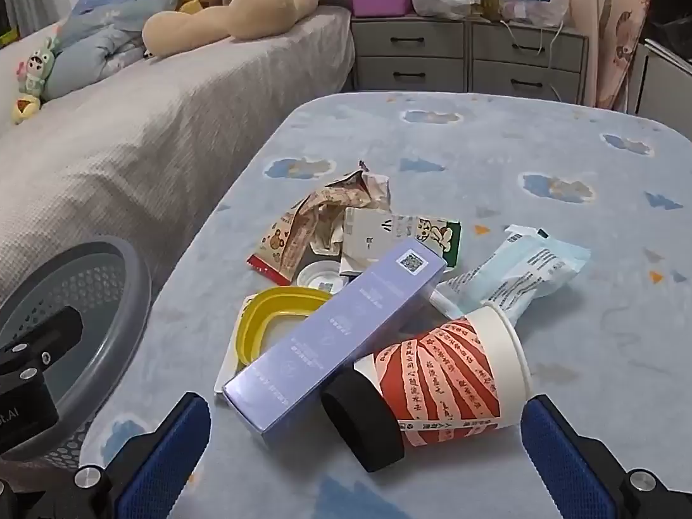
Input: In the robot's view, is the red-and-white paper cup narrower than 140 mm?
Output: yes
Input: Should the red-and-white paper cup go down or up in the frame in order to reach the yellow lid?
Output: up
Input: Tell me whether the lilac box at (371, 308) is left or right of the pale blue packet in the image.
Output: left
